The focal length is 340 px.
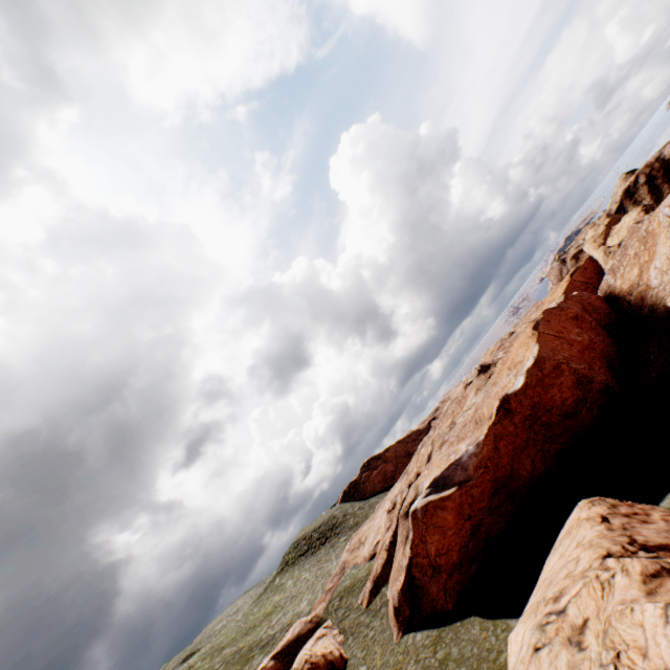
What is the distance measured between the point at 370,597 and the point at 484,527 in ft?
41.6

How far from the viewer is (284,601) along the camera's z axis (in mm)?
44875

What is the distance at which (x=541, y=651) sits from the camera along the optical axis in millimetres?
11125

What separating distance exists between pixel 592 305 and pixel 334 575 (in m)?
43.9

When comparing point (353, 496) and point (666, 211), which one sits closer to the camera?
point (666, 211)

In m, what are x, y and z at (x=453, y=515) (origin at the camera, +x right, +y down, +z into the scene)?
(8.17, 12.42, 23.03)

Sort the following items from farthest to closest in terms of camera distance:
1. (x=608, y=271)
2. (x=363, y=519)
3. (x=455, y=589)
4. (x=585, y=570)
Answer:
(x=363, y=519)
(x=608, y=271)
(x=455, y=589)
(x=585, y=570)

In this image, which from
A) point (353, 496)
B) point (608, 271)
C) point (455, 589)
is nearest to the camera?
point (455, 589)

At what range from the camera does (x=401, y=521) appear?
87.6 ft

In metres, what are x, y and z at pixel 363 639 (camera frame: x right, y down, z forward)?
(2.15, 22.74, 25.05)

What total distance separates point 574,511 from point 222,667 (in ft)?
139

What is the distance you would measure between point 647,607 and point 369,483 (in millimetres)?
63202

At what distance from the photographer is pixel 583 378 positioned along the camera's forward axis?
91.1ft

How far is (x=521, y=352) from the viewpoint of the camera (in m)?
31.2

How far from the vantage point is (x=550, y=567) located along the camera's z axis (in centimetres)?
1591

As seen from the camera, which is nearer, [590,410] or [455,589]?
[455,589]

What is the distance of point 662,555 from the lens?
12422 mm

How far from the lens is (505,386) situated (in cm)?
3061

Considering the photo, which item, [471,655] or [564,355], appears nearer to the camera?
[471,655]

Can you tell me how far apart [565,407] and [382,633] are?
71.8 feet

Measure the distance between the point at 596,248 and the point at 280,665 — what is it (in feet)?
219

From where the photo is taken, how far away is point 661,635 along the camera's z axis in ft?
27.2

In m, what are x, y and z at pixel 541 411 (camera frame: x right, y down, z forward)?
(16.41, 6.11, 26.59)
